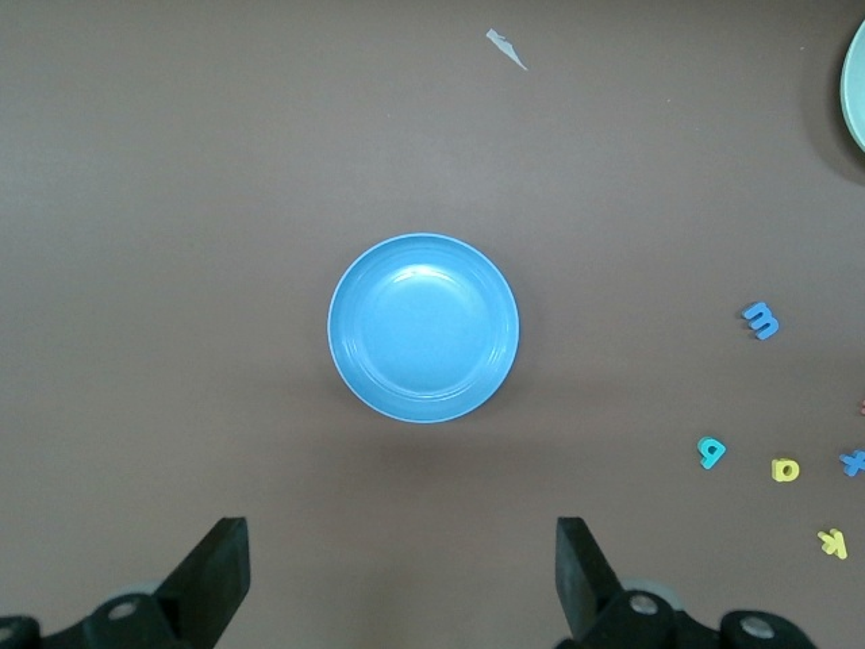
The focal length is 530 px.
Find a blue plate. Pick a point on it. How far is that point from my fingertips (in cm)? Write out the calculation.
Where the fingertips would meet: at (403, 528), depth ~ 16.4 cm
Blue plate: at (422, 321), depth ~ 56.1 cm
Forward = object depth - fingertip depth = 56.1 - 16.4 = 39.7 cm
Right of the fingertips ~ -0.5 cm
Down from the fingertips ~ -7.2 cm
Straight-line distance = sqrt(forward**2 + right**2 + down**2) = sqrt(39.7**2 + (-0.5)**2 + (-7.2)**2) = 40.4 cm
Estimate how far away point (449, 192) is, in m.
0.548
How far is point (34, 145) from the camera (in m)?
0.556
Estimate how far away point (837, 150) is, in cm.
53.1
